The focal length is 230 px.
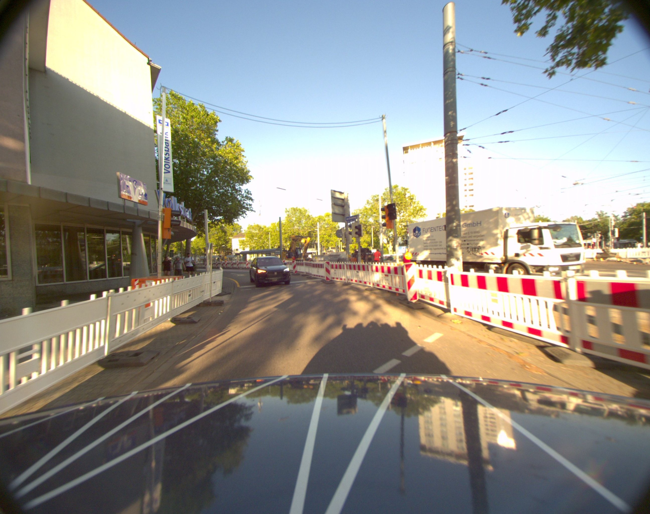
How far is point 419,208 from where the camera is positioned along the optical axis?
53.8 m

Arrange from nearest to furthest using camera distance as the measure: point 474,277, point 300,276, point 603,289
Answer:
point 603,289, point 474,277, point 300,276

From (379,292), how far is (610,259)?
29.9m

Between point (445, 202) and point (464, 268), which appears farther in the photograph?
point (464, 268)

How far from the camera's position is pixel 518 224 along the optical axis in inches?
421

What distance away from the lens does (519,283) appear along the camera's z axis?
32.0 feet

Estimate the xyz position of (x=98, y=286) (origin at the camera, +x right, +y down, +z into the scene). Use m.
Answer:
(-10.49, 1.22, 10.51)

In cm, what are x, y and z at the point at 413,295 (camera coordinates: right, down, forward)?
(239, 99, 624)

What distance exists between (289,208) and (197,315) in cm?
7221

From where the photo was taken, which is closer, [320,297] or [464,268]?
[320,297]

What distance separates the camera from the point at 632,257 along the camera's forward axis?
74.5 ft

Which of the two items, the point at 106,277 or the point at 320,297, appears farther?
the point at 106,277

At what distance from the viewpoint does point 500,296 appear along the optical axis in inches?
144

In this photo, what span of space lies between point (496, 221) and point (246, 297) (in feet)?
38.4

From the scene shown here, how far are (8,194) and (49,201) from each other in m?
0.69

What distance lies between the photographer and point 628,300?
21.4 feet

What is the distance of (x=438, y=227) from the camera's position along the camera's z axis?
13.5 m

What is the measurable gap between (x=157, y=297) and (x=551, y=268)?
12.9m

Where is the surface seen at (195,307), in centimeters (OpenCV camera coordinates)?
(-413, 152, 723)

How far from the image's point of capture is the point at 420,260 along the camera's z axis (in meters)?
15.0

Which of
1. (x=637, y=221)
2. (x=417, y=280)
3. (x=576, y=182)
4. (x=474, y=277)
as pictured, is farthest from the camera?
(x=637, y=221)

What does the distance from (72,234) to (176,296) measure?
27.7 ft

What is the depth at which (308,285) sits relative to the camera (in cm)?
1251
